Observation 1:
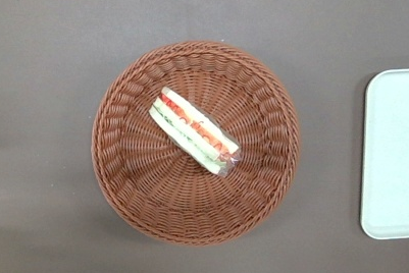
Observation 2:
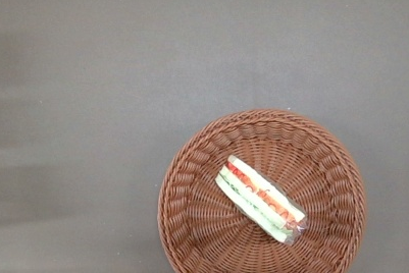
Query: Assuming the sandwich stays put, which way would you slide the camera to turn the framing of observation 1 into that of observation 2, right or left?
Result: left
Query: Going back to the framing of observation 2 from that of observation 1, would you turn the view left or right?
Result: left
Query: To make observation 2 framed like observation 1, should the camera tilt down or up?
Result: down
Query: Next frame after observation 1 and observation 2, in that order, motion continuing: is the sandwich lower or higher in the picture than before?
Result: lower
